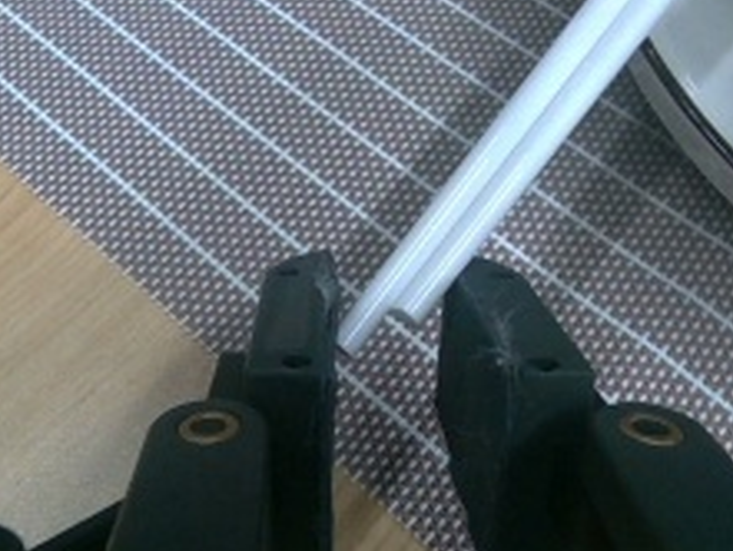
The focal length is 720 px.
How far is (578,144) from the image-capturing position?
0.473 feet

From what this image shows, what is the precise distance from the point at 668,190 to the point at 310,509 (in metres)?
0.10

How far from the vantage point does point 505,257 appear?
13.5 centimetres

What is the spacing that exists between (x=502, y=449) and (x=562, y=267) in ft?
0.21

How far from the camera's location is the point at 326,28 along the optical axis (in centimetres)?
15.5

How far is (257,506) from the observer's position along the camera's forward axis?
59mm

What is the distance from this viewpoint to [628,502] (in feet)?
0.20

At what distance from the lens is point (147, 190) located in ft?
0.46

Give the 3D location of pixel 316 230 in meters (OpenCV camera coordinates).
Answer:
(-0.010, -0.008, 0.136)

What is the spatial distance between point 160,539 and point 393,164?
9.9 centimetres

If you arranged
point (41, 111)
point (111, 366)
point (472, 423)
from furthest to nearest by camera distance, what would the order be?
point (41, 111)
point (111, 366)
point (472, 423)

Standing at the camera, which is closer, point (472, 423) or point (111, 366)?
point (472, 423)

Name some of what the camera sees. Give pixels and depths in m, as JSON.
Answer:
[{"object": "white spoon handle", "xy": [522, 144], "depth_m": 0.098}]

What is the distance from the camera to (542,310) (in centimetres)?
8.9

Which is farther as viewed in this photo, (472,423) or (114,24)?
(114,24)

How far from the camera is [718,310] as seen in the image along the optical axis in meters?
0.13

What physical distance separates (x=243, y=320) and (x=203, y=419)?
0.06 m

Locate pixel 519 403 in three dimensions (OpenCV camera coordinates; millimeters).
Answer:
(16, 13, 76)
